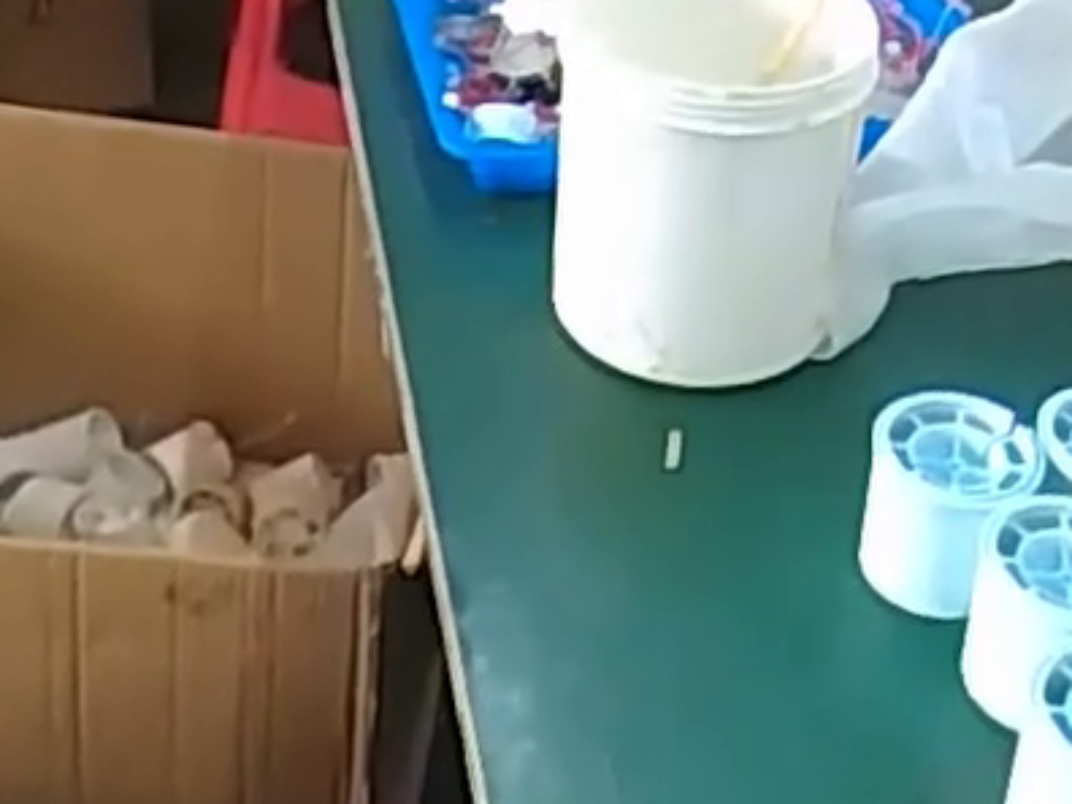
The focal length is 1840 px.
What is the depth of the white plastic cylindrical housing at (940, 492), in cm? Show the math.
Edges: (950, 390), (950, 621)
Actual size ≈ 7.6 cm
Size in pixels = 621 - 390 = 231 px
Depth = focal length * actual size / size in pixels = 1840 * 7.6 / 231 = 60.5 cm
